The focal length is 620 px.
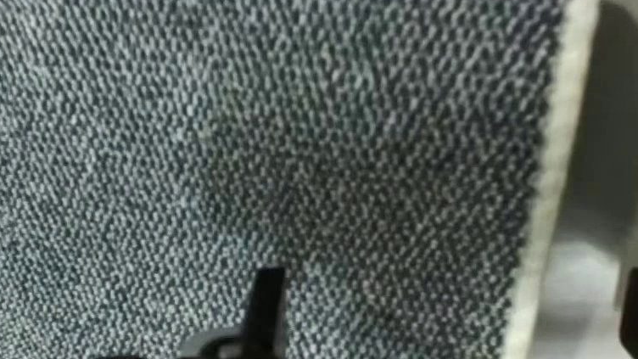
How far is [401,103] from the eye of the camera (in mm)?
149

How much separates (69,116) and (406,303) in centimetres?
11.1

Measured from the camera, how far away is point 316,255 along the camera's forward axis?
0.175 meters

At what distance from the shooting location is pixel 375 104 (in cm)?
15.1

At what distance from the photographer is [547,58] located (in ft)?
0.443

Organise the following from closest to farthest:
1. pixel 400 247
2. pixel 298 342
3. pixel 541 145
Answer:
pixel 541 145 < pixel 400 247 < pixel 298 342

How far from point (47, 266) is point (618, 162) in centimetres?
17.5

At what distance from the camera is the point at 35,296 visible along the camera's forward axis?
8.29 inches

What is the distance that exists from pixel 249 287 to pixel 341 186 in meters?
0.046

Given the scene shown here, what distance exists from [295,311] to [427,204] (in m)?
0.054

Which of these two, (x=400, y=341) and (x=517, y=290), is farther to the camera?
(x=400, y=341)

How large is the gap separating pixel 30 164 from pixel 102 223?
0.028 metres

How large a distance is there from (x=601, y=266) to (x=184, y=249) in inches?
4.70

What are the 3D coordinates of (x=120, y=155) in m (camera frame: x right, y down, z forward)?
(-0.058, -0.007, 0.184)

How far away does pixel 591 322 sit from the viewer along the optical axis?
17.1cm

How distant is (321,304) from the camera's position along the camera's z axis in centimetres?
18.0

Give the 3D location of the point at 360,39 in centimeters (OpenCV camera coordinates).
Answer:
(1.0, -3.3, 15.0)

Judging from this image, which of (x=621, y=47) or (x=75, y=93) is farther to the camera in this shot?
(x=75, y=93)

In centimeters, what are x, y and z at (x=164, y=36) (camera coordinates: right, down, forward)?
(-4.1, -3.8, 16.9)

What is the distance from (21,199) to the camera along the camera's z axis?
0.657ft

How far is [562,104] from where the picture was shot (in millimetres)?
136

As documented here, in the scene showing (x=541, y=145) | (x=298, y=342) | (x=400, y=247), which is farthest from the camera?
(x=298, y=342)

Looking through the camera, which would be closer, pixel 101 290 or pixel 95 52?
pixel 95 52
